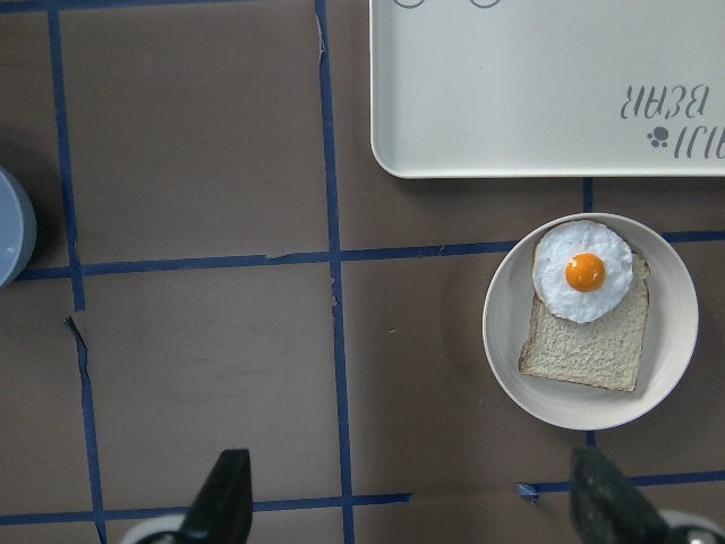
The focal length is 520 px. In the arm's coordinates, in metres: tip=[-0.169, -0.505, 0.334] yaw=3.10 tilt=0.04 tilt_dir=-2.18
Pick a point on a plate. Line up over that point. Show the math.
Plate: pixel (504, 353)
Spot straight below the gripper: (371, 308)
Gap right in the picture ≈ 0.125 m
Gap up in the picture ≈ -0.042 m
Picture right, in the arm's axes = (cos(yaw), sin(yaw)) = (cos(3.10), sin(3.10)) = (-0.999, 0.042)
Picture up, in the arm's axes = (-sin(yaw), cos(yaw)) = (-0.042, -0.999)
Move = gap right · picture right + gap up · picture up = 0.125 · (-0.999, 0.042) + (-0.042) · (-0.042, -0.999) = (-0.123, 0.047) m
Goal = tip + move = (-0.169, -0.505) + (-0.123, 0.047) = (-0.292, -0.458) m
Length of the move = √((-0.123)² + 0.047²) = 0.132 m
Already lined up (within 0.02 m)? 0.132 ≥ 0.02, so no
